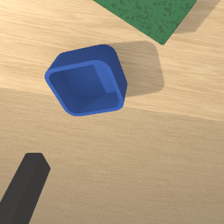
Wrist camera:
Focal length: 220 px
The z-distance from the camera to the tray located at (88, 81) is 0.35 m.
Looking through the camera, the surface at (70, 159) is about 2.00 m away.
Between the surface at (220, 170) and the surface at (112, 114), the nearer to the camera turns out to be the surface at (112, 114).
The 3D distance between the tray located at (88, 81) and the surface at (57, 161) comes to 1.82 m.
